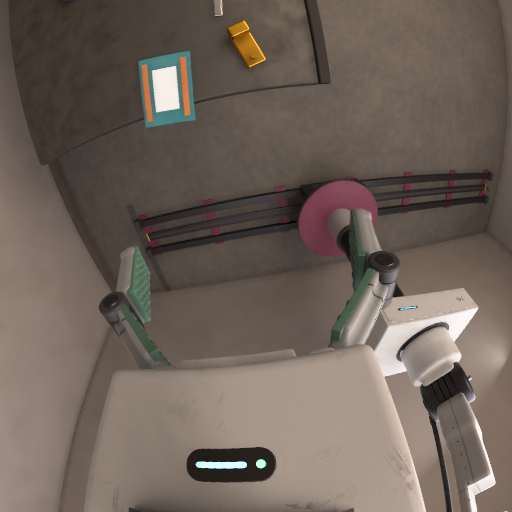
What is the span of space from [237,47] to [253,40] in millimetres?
40

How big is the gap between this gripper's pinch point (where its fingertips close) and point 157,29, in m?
0.613

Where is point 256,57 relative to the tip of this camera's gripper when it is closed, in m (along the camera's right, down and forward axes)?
(0.009, -0.421, 0.263)

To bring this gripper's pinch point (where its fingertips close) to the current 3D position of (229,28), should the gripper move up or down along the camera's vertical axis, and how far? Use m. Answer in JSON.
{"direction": "up", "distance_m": 0.473}

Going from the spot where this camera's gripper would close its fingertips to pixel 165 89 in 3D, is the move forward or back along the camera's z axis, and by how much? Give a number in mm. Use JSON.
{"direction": "forward", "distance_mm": 312}

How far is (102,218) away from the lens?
147.3 cm

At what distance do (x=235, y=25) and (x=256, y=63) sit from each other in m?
0.106

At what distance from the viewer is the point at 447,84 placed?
101.7 cm

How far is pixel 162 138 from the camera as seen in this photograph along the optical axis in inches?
48.29

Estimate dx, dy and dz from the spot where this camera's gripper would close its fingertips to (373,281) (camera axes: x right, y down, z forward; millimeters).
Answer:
(57, 20, -63)

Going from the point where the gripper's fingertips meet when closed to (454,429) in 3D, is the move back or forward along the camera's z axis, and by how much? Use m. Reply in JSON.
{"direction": "forward", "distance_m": 0.162}

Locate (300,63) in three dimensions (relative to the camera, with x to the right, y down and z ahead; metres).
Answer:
(0.105, -0.454, 0.460)

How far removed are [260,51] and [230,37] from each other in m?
0.077

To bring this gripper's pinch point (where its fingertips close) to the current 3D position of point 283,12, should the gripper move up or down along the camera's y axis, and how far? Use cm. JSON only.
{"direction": "up", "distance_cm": 55.6}

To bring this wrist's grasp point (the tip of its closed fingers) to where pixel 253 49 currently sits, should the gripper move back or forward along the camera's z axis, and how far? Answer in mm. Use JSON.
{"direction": "forward", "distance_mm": 269}

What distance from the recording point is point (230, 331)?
1455mm

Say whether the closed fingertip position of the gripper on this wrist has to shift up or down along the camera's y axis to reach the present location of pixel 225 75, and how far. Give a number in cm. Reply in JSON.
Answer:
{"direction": "up", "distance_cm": 41.1}

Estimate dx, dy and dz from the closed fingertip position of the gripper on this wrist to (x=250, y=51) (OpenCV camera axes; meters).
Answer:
(-0.004, -0.452, 0.272)

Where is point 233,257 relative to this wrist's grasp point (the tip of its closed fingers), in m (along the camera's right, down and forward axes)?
(-0.148, 0.019, 1.563)

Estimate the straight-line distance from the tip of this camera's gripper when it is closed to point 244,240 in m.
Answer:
1.493
